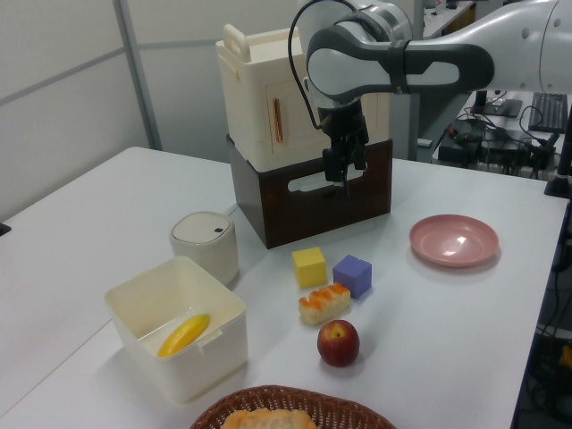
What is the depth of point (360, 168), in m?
1.054
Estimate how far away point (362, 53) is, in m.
0.713
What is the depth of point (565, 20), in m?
0.605
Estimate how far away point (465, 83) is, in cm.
66.7
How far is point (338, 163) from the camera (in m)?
0.931
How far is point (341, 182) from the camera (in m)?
0.965
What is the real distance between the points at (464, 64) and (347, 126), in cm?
29.4
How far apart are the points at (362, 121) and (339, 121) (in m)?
0.049
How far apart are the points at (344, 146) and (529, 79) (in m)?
0.357
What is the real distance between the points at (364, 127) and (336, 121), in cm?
11.6
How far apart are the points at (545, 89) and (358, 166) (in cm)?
43.9
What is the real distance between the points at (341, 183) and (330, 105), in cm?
14.6
